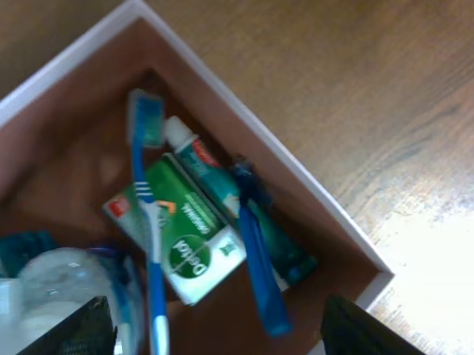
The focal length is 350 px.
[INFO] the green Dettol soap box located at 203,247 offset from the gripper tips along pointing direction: 0.113 m.
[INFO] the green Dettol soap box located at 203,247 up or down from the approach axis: Down.
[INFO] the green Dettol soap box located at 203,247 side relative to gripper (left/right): Left.
